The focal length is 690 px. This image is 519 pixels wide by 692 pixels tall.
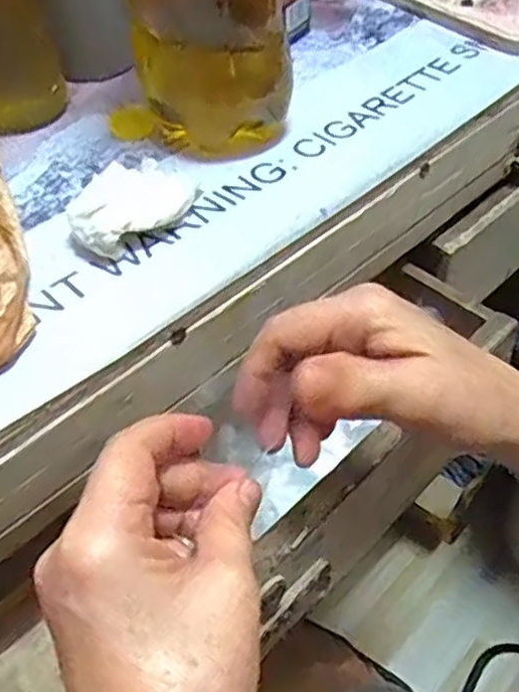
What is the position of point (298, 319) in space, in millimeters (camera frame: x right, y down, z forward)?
(16, -11, 276)

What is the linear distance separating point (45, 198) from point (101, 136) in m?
0.070

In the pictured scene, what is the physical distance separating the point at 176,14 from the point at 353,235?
0.528 ft

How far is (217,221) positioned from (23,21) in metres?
0.182

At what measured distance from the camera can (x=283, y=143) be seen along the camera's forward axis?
435 millimetres

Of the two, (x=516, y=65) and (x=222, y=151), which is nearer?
(x=222, y=151)

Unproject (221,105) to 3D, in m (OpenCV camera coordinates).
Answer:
(-0.022, -0.143, 0.407)

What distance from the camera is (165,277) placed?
14.05 inches

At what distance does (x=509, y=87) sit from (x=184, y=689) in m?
0.434

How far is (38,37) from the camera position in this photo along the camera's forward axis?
1.439ft

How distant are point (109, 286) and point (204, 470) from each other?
0.429 ft

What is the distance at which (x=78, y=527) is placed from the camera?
0.695 ft

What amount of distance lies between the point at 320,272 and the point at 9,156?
208 millimetres

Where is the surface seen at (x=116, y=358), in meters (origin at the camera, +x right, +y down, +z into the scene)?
(-0.069, 0.006, 0.335)

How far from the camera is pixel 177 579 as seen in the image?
222 mm

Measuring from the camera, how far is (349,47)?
52.2 cm

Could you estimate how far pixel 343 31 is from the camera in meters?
0.540

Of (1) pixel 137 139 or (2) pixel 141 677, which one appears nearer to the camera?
(2) pixel 141 677

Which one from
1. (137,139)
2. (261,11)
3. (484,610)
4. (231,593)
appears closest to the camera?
(231,593)

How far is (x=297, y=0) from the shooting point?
516 millimetres

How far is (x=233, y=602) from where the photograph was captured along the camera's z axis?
22.0 centimetres

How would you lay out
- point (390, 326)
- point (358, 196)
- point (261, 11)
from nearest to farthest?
1. point (390, 326)
2. point (261, 11)
3. point (358, 196)
